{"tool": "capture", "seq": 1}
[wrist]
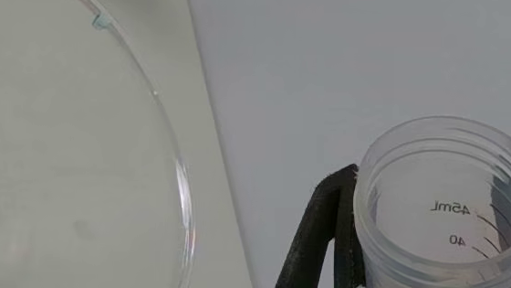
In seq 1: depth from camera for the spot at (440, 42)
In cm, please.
34.9 cm.
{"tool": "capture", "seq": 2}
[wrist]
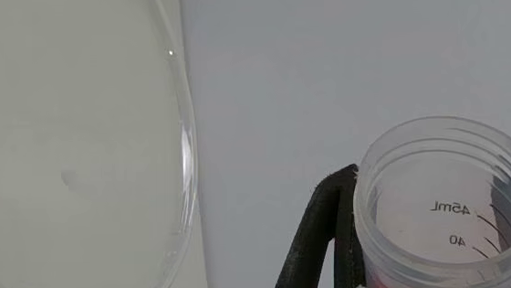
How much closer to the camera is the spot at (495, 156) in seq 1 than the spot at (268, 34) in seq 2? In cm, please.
28.4 cm.
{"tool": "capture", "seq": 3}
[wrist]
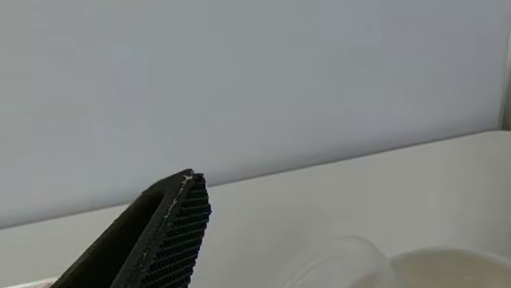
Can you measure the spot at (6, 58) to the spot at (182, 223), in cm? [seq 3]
19.6 cm.
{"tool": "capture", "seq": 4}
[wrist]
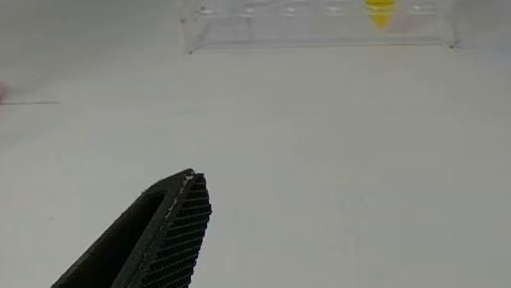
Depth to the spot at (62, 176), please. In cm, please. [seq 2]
27.3 cm.
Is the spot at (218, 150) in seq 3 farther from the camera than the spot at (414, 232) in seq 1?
Yep.
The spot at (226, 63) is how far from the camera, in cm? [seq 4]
52.8 cm.
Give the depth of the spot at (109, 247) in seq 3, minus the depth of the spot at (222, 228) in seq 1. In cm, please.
-27.4 cm.
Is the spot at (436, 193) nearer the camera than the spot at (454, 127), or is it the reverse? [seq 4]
The spot at (436, 193).
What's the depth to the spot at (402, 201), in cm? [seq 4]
33.8 cm.
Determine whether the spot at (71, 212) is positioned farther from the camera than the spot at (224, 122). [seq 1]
Nope.
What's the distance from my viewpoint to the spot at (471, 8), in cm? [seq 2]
34.5 cm.
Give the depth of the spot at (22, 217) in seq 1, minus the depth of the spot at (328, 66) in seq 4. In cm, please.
-25.2 cm.
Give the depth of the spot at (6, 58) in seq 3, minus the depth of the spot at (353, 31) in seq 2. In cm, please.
-8.8 cm.
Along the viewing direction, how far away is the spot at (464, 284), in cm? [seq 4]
27.4 cm.
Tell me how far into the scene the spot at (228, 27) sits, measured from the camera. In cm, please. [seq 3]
28.0 cm.
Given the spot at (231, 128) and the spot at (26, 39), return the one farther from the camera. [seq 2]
The spot at (231, 128).
